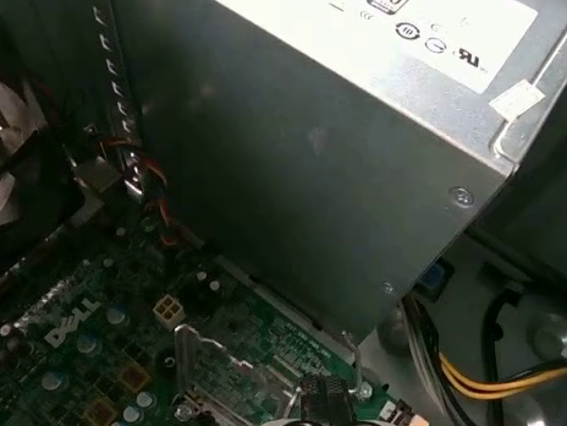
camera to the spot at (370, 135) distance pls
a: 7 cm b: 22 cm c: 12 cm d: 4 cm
c

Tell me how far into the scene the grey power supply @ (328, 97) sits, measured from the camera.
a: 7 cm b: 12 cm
b

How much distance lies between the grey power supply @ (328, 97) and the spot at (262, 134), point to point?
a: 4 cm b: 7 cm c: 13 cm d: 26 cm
a

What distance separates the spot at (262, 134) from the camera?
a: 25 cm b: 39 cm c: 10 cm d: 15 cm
d

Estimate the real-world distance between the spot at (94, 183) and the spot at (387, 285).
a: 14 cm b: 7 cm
a

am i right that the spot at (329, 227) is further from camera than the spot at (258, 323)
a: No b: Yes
a

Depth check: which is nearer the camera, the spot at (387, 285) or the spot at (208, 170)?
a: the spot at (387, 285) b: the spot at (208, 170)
a

